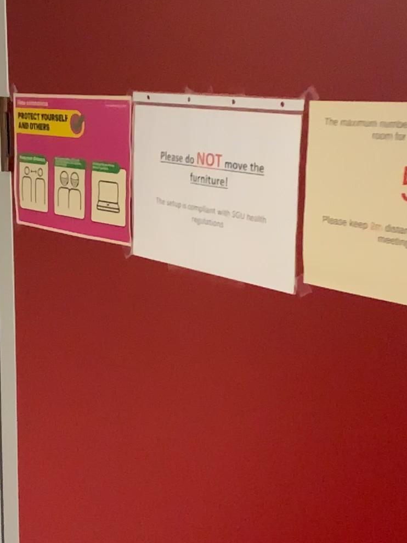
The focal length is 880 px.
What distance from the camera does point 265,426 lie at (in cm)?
109

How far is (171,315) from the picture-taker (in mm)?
1190

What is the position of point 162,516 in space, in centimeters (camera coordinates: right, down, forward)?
(-6, 35, 126)

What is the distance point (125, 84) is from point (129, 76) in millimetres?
14

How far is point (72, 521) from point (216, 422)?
16.2 inches

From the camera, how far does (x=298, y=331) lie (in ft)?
3.37

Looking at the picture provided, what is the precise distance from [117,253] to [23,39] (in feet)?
1.28

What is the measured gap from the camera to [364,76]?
91 centimetres

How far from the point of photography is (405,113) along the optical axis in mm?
881

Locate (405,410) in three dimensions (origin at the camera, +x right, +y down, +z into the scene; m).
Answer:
(0.22, 0.15, 0.94)

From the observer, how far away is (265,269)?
105 centimetres

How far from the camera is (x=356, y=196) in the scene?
94 centimetres

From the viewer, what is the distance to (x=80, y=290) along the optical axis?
1.33m

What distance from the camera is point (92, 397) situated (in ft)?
4.40

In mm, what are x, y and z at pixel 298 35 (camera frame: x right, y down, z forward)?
(107, -266, 972)
